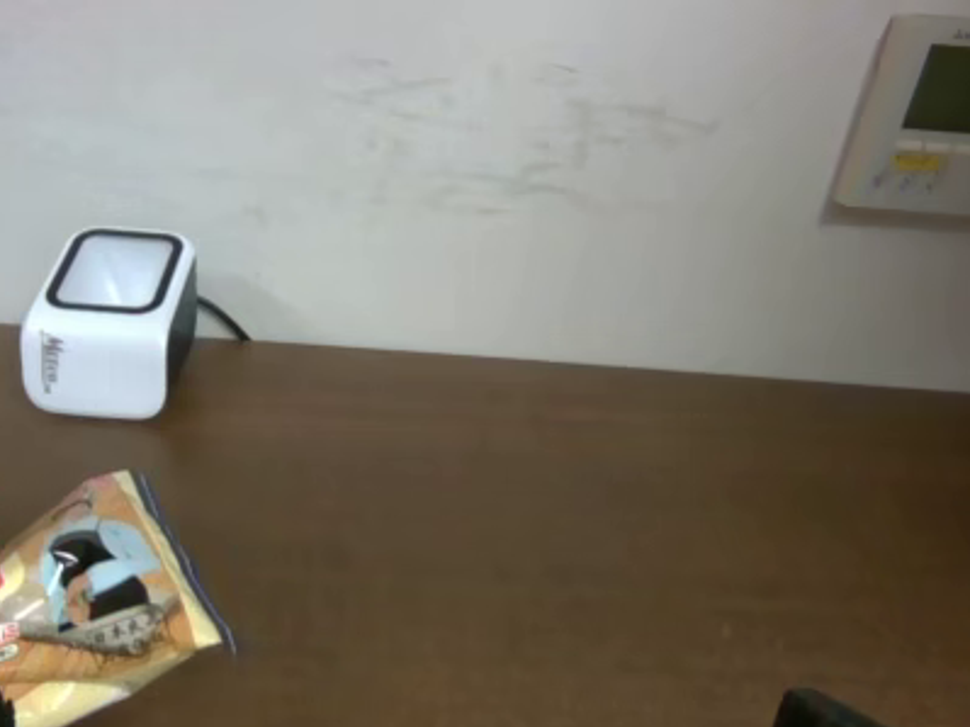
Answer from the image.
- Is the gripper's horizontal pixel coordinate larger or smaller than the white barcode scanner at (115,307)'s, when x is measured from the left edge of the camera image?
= larger
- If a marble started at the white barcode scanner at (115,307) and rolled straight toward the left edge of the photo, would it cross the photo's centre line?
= no
